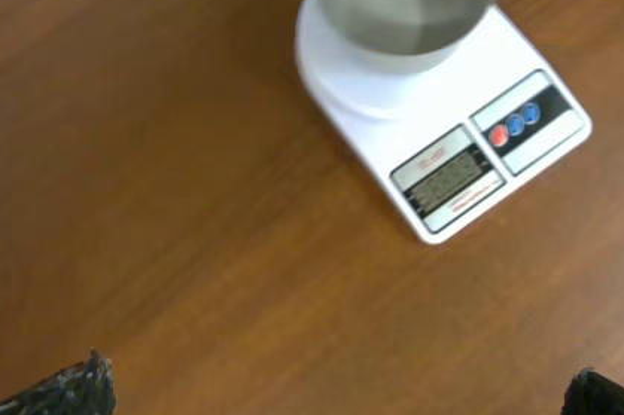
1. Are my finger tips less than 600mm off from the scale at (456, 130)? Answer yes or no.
Yes.
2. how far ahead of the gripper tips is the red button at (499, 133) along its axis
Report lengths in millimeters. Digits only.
276
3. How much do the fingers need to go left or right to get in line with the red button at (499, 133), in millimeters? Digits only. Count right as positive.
112
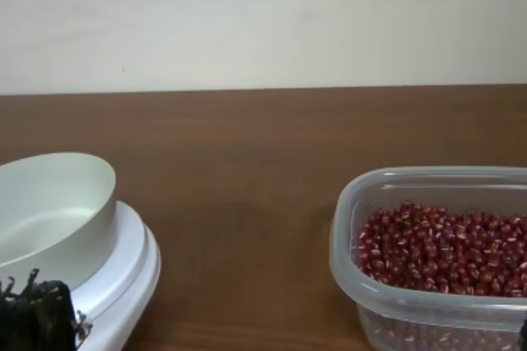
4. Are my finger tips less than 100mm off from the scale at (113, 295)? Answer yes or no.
No.
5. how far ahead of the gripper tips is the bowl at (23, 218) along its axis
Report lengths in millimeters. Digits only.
209
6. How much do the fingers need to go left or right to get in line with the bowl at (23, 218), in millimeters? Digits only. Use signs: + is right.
-206
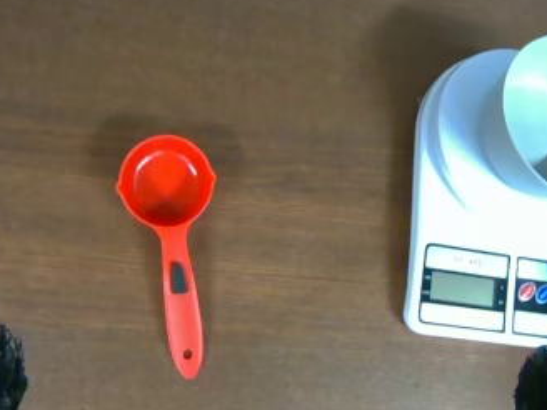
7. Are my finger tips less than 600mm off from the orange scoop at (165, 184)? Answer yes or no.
Yes.
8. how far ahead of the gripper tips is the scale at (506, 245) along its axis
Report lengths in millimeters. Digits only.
264
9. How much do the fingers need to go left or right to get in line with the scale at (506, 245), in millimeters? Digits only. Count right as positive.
165
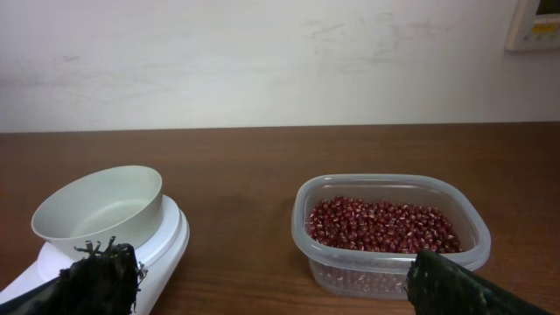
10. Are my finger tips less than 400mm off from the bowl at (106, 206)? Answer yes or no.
Yes.
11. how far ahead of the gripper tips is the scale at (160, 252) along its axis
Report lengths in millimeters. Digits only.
149
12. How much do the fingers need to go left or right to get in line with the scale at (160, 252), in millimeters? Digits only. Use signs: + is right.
-120
